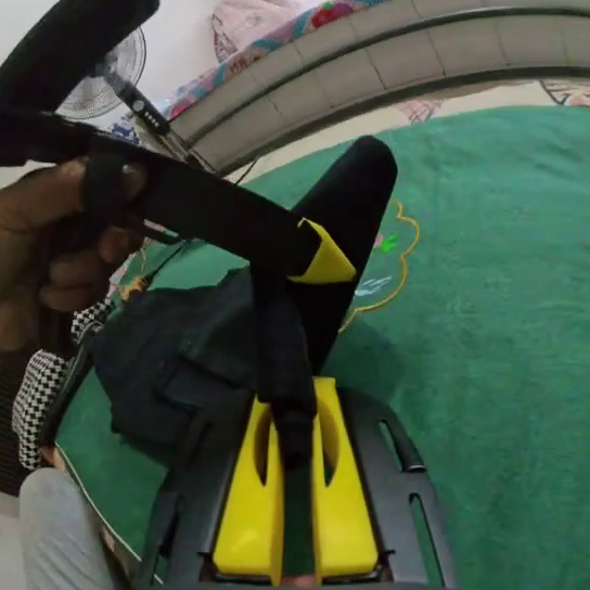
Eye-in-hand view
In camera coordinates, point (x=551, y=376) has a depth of 15.5 centimeters.
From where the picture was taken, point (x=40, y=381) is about 60.9 centimeters away.
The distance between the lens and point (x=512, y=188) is 29.0 centimeters.
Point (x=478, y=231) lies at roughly 27.5 centimeters from the camera.
